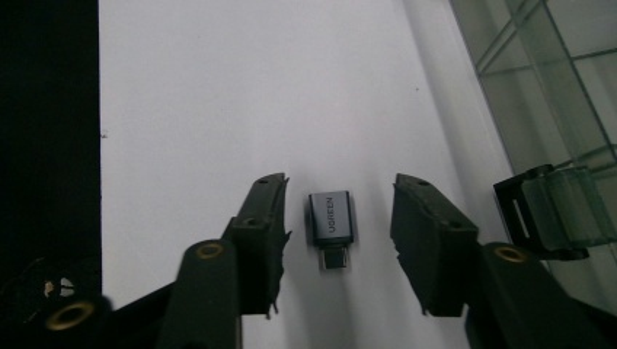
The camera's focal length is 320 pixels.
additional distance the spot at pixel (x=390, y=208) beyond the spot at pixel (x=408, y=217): 38 mm
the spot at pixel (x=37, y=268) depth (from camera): 150 mm
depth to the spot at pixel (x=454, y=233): 62 mm
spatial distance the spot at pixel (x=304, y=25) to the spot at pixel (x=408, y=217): 101 mm
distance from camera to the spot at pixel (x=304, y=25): 139 mm
